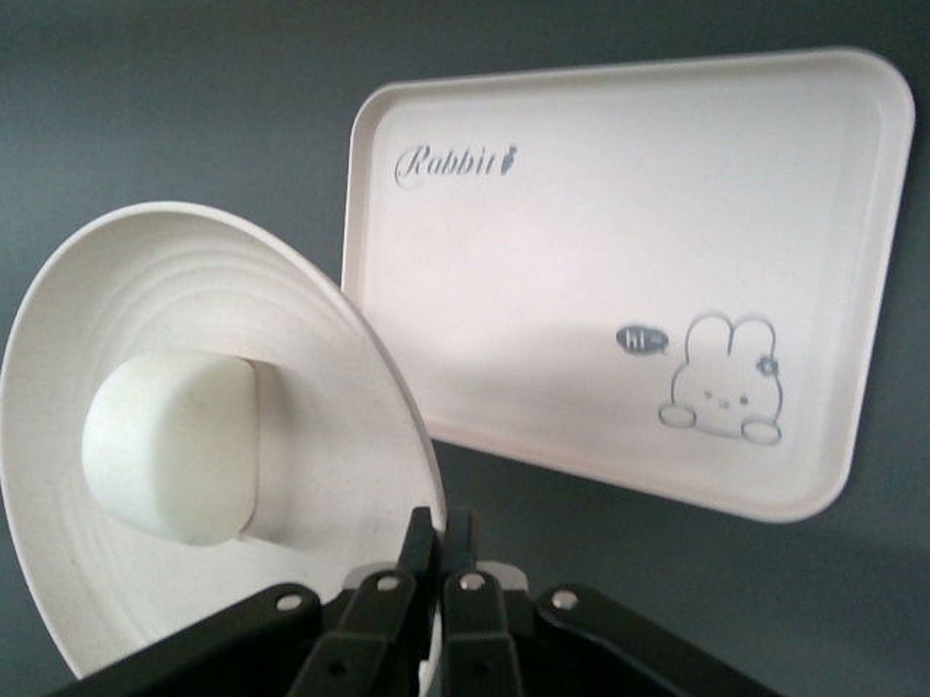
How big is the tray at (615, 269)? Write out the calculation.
Actual size ≈ 30.3 cm
Edges: (349, 199), (879, 298)
Size in pixels = √((879 - 349)² + (298 - 199)²) = 539 px
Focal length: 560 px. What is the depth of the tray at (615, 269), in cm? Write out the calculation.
Depth = focal length × actual size / size in pixels = 560 × 30.3 / 539 = 31.5 cm
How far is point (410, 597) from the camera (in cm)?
11.7
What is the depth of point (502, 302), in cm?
33.5
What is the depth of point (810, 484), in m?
0.27
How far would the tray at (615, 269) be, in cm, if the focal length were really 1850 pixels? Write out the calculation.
Depth = focal length × actual size / size in pixels = 1850 × 30.3 / 539 = 104.0 cm
